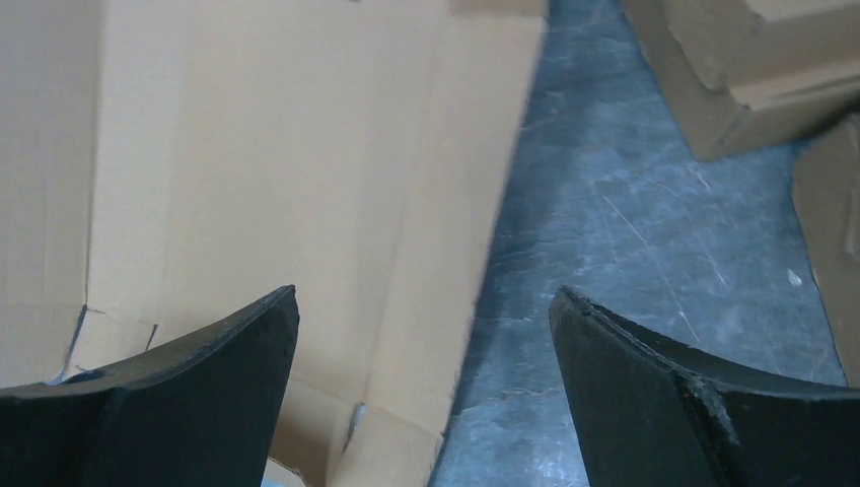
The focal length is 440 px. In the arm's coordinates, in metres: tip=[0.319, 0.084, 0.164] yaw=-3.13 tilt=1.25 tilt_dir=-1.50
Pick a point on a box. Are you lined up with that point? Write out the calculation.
Box: pixel (255, 146)
Going straight down, the gripper lands at: (463, 343)
Error right in the picture ≈ -0.135 m
Error up in the picture ≈ 0.130 m
Picture right, in the arm's axes = (cos(yaw), sin(yaw)) = (cos(-3.13), sin(-3.13)) = (-1.000, -0.012)
Picture up, in the arm's axes = (-sin(yaw), cos(yaw)) = (0.012, -1.000)
Move = error right × picture right + error up × picture up = -0.135 × (-1.000, -0.012) + 0.130 × (0.012, -1.000) = (0.137, -0.128) m
Target = tip + move = (0.319, 0.084) + (0.137, -0.128) = (0.456, -0.044) m
Distance to move = √(0.137² + (-0.128)²) = 0.187 m
Lined up (within 0.02 m)? 0.187 ≥ 0.02, so no
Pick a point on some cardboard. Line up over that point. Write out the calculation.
Cardboard: pixel (769, 112)
Going straight down, the gripper lands at: (463, 343)
Error right in the picture ≈ 0.184 m
Error up in the picture ≈ 0.123 m
Picture right, in the arm's axes = (cos(yaw), sin(yaw)) = (cos(-3.13), sin(-3.13)) = (-1.000, -0.012)
Picture up, in the arm's axes = (-sin(yaw), cos(yaw)) = (0.012, -1.000)
Move = error right × picture right + error up × picture up = 0.184 × (-1.000, -0.012) + 0.123 × (0.012, -1.000) = (-0.183, -0.125) m
Target = tip + move = (0.319, 0.084) + (-0.183, -0.125) = (0.136, -0.041) m
Distance to move = √((-0.183)² + (-0.125)²) = 0.222 m
Already lined up (within 0.02 m)? 0.222 ≥ 0.02, so no
